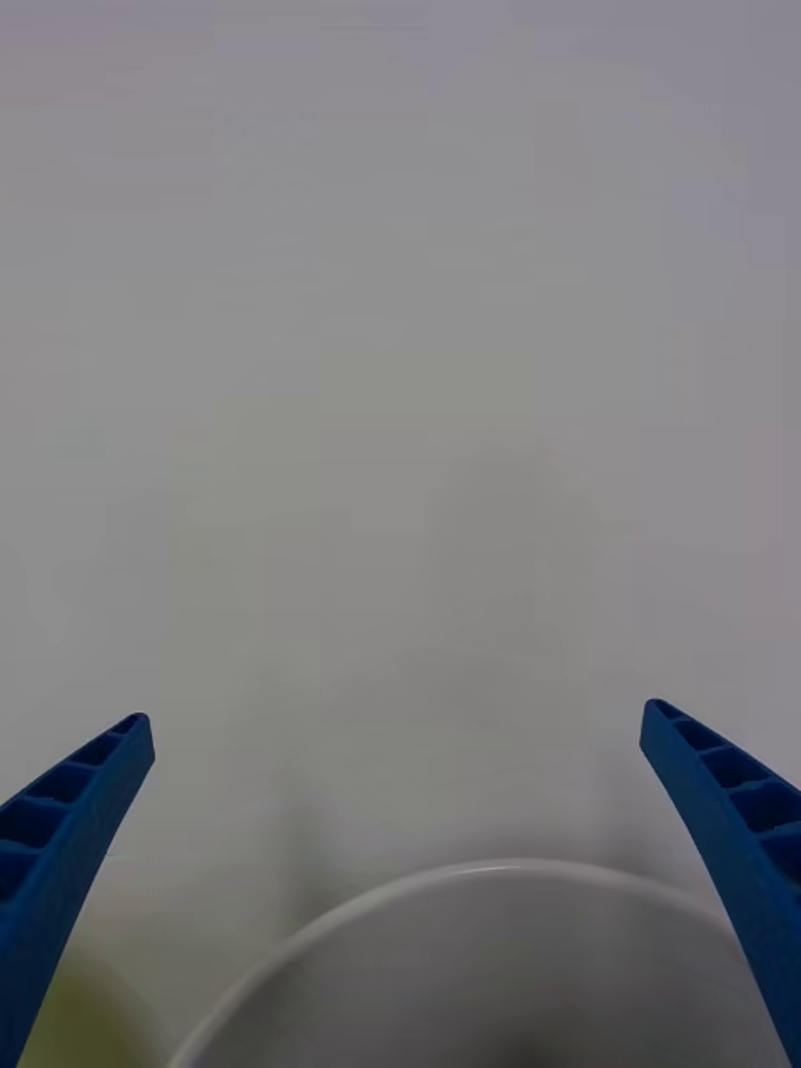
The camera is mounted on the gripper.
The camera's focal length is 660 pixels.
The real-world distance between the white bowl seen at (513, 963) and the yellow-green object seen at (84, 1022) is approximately 0.188 meters.
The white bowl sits 0.217 meters from the camera.
